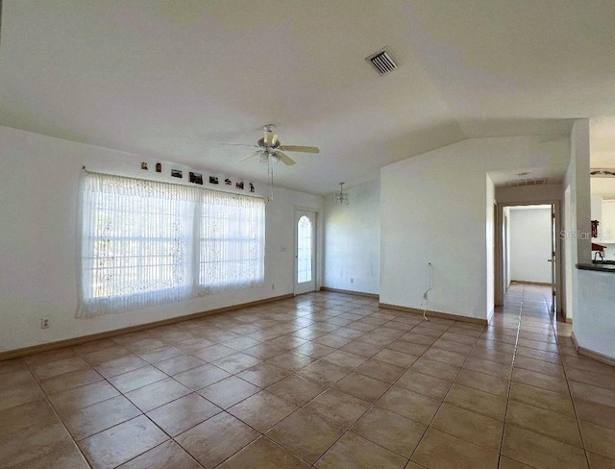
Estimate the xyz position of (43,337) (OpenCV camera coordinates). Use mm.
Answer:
(-3164, 1239, 3594)

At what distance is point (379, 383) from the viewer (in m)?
2.82

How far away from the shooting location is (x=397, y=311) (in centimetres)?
565

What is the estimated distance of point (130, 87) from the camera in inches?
110

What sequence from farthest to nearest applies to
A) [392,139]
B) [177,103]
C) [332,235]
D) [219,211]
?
[332,235], [219,211], [392,139], [177,103]

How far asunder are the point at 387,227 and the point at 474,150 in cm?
197

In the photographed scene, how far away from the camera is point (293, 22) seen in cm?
225

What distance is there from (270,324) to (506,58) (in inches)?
172

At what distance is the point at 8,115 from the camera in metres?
3.12

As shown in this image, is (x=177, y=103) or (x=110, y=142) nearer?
(x=177, y=103)

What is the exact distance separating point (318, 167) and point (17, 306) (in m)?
4.63

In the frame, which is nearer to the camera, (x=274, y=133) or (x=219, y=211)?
(x=274, y=133)

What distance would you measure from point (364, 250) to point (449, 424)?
510 centimetres

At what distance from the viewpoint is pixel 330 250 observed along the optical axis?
26.0 ft

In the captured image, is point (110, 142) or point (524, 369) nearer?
point (524, 369)

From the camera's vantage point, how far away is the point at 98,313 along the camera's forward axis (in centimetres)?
399

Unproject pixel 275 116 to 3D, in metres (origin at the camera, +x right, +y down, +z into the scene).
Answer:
(-0.38, -1.39, 3.54)

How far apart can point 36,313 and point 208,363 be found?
2186 millimetres

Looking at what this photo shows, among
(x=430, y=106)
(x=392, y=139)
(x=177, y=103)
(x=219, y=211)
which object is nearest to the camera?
(x=177, y=103)

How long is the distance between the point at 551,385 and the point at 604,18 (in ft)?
9.94

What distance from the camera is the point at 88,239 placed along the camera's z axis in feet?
12.8

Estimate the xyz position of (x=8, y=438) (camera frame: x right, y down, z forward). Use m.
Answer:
(-2.05, 1.40, 2.05)

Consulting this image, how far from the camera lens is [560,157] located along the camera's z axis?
432 cm
